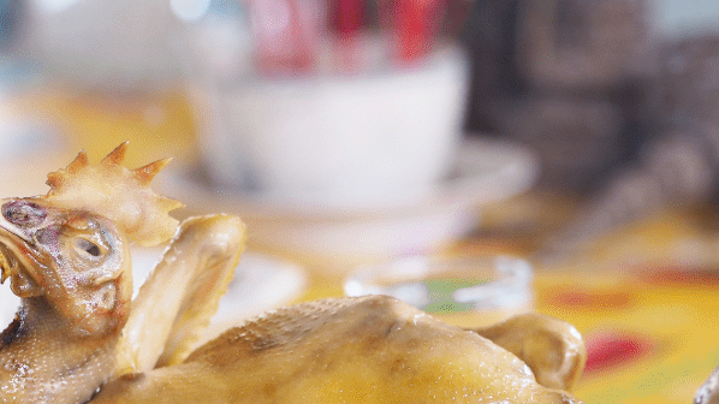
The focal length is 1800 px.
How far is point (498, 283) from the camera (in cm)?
81.3
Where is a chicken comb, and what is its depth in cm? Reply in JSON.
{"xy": [117, 195], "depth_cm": 59.2}
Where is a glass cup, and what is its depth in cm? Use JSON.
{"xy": [451, 285], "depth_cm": 82.0}
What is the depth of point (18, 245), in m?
0.575
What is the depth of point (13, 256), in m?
0.579
